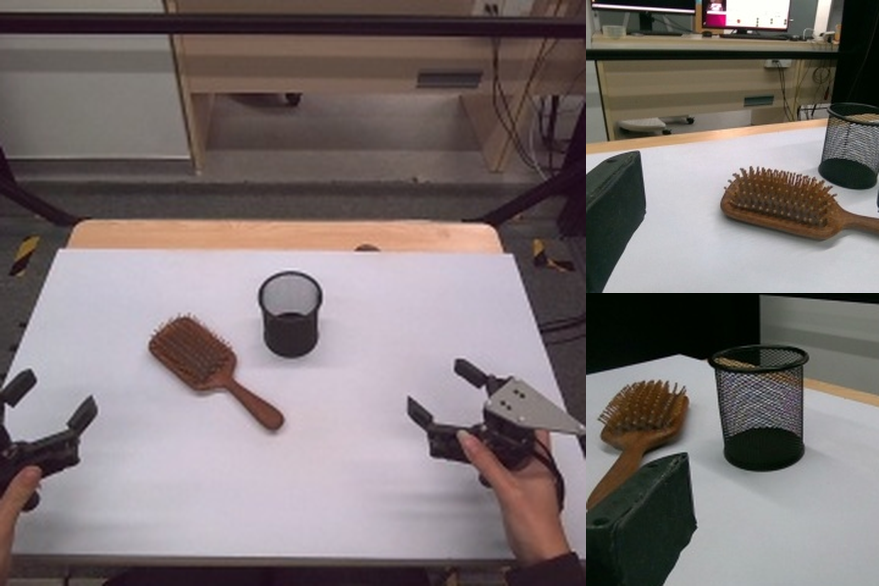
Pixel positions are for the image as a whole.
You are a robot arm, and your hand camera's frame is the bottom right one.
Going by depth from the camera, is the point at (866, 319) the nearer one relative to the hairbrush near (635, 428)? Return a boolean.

false

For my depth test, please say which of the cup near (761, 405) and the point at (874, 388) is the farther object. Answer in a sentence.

As for the cup near (761, 405) and the point at (874, 388), the farther away is the point at (874, 388).

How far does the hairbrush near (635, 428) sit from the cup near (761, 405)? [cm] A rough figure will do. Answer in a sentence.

The actual distance between the cup near (761, 405) and the hairbrush near (635, 428) is close to 15 centimetres.

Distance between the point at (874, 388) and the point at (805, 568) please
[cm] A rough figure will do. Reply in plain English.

Straight-line distance, the point at (874, 388) to the point at (805, 568): 146 centimetres.

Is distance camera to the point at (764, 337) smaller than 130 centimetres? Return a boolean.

false

